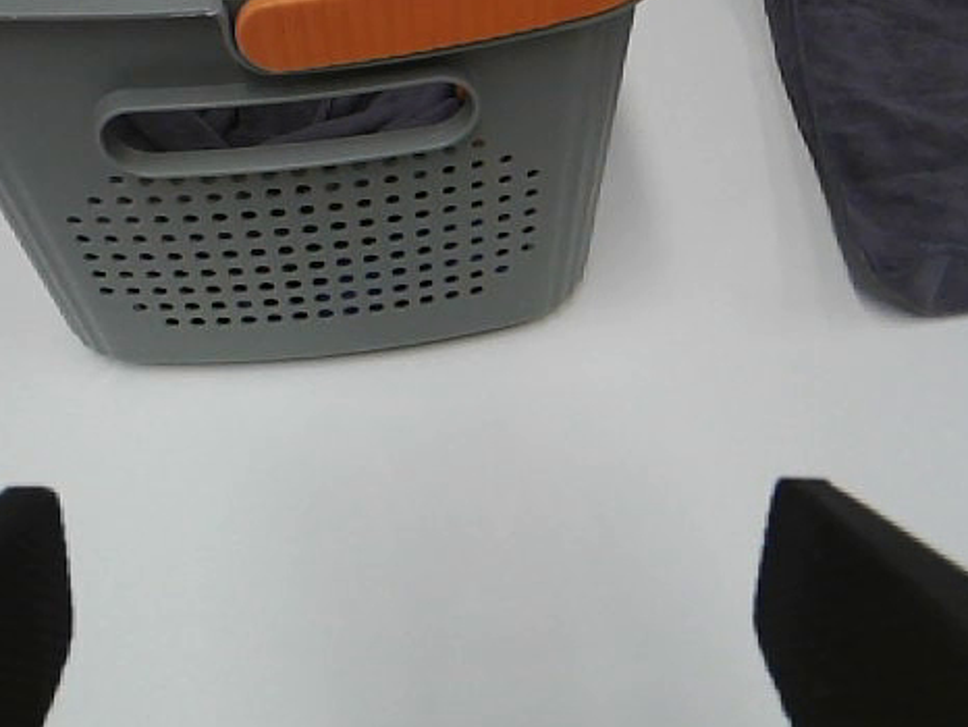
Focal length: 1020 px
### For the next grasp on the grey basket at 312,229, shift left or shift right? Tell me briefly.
In this image, the grey basket at 312,229 sits on the gripper's left.

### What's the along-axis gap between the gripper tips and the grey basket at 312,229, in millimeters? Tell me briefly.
The gripper's remaining advance to be level with the grey basket at 312,229 is 250 mm.

